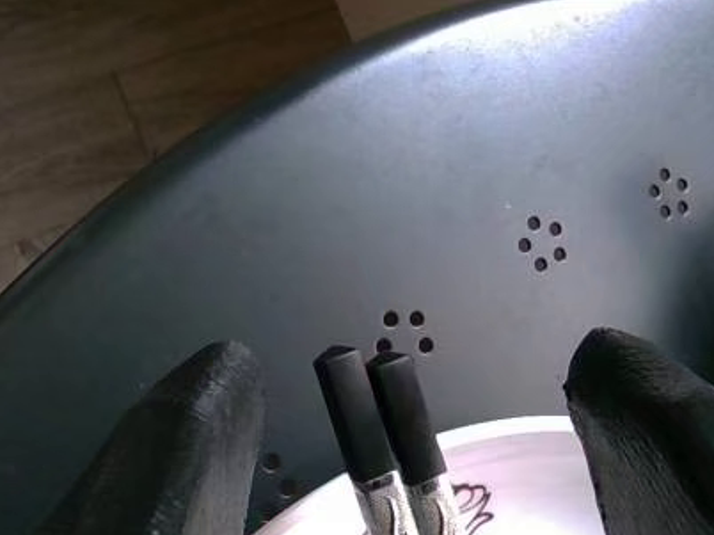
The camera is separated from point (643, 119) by 22.7 cm.
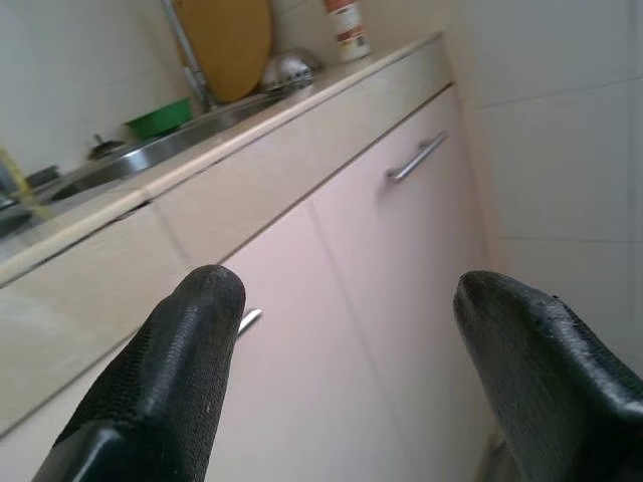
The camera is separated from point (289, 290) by 37.7 cm.
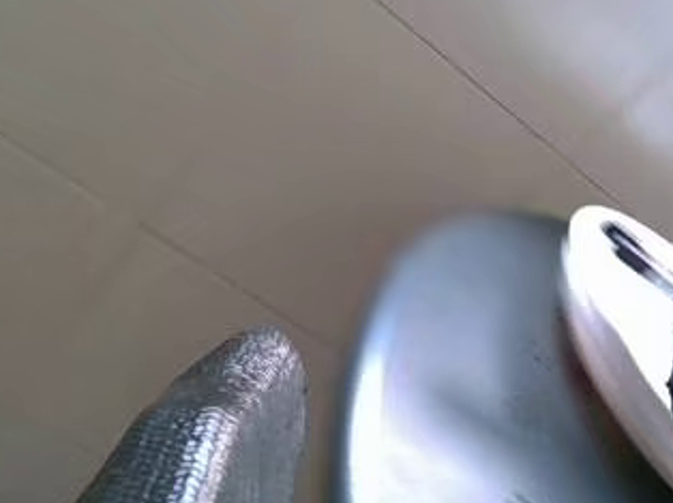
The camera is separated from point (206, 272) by 68.3 cm.
